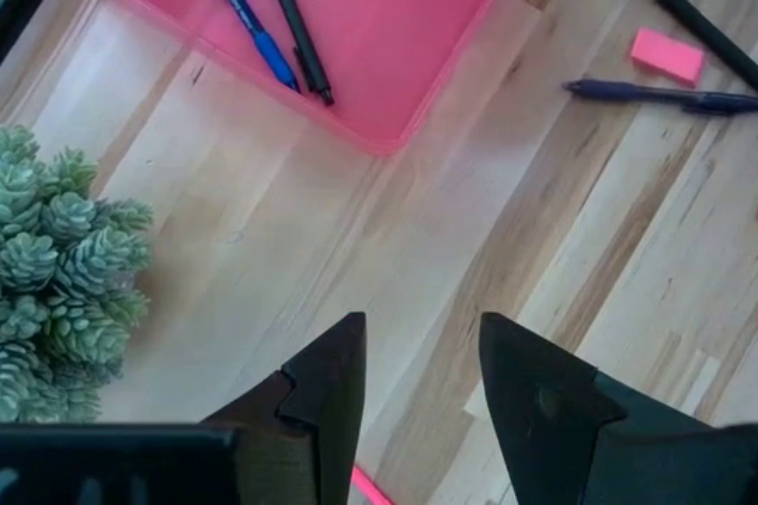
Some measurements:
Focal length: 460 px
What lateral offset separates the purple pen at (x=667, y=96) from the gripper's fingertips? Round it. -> Right: 7 inches
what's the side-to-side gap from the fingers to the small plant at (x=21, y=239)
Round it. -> Left: 6 inches
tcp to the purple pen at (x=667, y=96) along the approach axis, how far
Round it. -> Approx. 9 inches
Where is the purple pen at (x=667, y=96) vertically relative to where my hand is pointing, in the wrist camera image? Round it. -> Up: 2 inches
